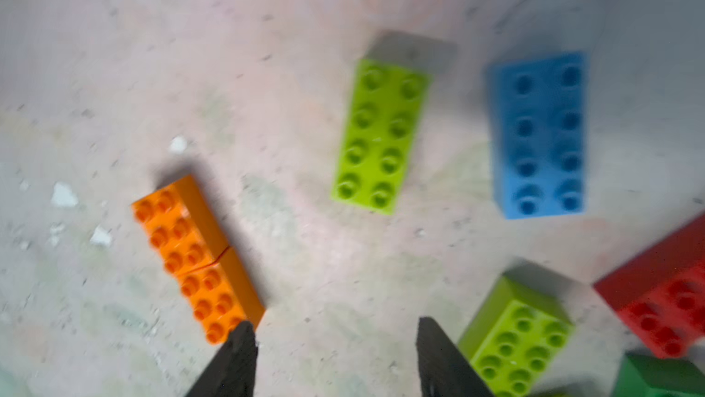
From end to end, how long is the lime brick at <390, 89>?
6.2 centimeters
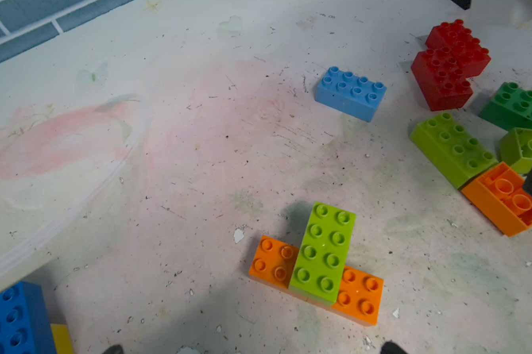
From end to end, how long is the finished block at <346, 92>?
6.1 centimeters
